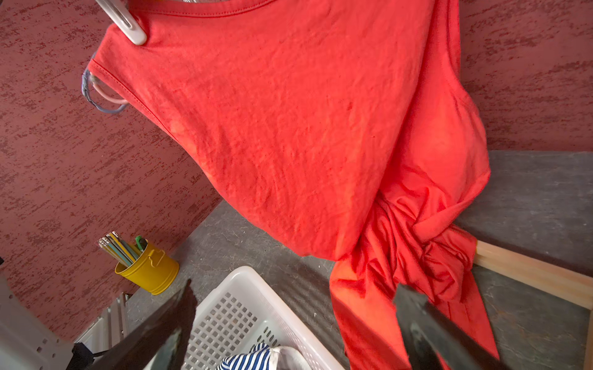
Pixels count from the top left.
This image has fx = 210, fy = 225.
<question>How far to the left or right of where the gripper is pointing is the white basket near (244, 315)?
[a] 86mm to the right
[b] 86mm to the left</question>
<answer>[b]</answer>
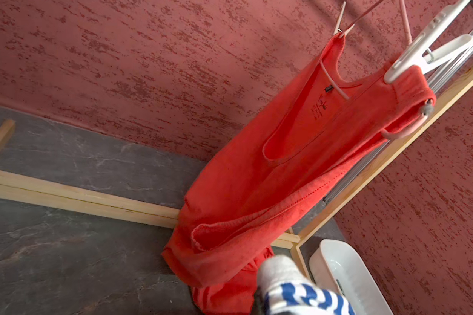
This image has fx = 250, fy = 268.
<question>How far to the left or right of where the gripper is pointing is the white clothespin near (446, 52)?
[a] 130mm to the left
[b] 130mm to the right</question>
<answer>[b]</answer>
